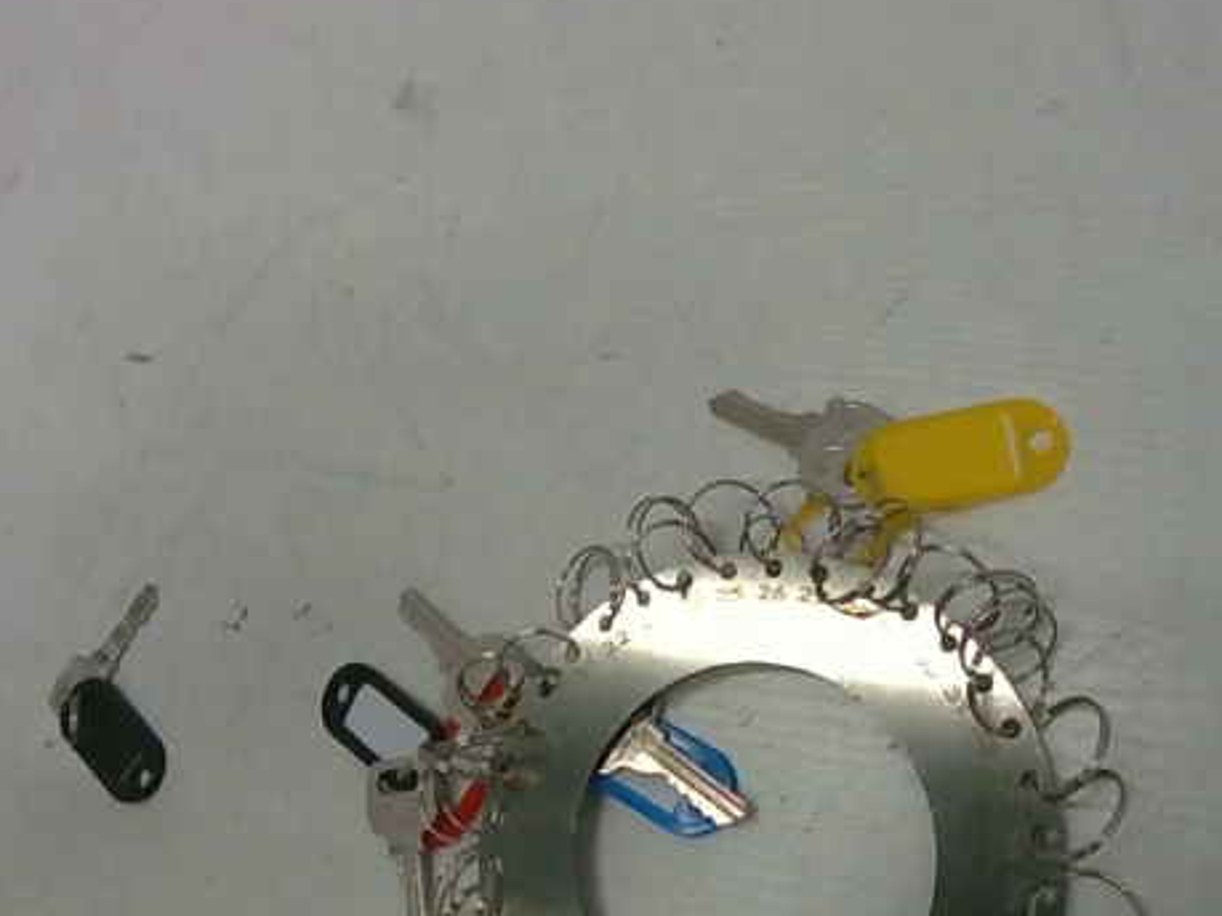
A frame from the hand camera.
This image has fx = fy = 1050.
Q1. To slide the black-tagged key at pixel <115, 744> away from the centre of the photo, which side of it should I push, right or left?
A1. right

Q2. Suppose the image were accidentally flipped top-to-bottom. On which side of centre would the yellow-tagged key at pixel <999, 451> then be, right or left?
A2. right

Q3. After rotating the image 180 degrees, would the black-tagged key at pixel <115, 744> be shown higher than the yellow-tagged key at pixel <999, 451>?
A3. yes

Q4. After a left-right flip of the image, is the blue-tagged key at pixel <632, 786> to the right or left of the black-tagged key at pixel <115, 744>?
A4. left

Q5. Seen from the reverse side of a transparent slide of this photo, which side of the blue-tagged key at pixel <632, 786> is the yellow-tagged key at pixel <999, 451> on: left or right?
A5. left

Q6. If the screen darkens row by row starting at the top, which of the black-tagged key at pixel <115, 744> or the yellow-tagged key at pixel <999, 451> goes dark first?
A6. the yellow-tagged key

